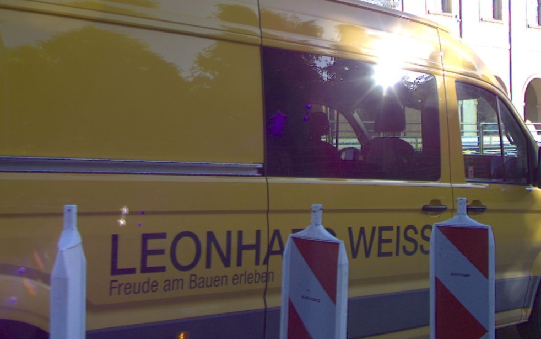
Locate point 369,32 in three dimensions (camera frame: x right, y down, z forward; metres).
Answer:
(0.64, -0.85, 3.58)

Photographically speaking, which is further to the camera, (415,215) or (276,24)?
(415,215)

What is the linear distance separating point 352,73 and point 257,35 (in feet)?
2.21

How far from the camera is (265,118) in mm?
2954

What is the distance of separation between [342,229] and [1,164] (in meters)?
1.92

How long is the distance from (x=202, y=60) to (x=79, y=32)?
656 millimetres

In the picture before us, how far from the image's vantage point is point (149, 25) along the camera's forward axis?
2.65 metres

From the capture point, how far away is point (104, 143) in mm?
2478

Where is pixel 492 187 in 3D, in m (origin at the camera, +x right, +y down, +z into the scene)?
(1.63, 0.13, 4.19)

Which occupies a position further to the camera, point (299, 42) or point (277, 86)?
point (299, 42)

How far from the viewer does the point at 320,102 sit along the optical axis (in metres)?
3.21

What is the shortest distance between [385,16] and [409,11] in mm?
211

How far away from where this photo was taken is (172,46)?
8.88 feet

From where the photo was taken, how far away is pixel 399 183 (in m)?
3.62

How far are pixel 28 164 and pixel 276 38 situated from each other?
5.01 ft

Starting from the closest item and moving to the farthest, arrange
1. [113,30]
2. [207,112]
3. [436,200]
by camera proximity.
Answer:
[113,30] < [207,112] < [436,200]

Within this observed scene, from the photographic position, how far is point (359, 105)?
3342 millimetres

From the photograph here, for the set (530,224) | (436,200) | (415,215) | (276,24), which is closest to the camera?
(276,24)

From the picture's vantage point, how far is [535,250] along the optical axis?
15.1 feet

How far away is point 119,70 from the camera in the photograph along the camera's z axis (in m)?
2.53

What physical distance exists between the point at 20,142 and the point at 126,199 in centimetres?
54

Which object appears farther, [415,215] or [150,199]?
[415,215]

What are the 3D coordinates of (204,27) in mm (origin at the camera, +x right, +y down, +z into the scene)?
(-351, -721, 2833)
